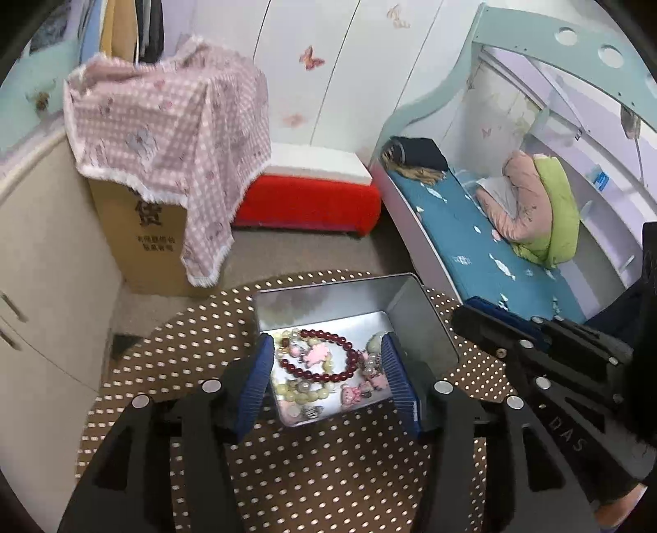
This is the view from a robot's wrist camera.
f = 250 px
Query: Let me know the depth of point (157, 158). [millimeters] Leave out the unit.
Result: 445
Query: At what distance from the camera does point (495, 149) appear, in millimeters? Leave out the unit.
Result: 1401
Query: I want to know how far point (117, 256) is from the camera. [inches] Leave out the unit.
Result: 28.2
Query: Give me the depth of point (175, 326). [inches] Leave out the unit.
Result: 7.9
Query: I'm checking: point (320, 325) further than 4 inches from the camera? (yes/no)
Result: yes
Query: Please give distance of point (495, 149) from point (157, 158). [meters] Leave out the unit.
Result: 1.986
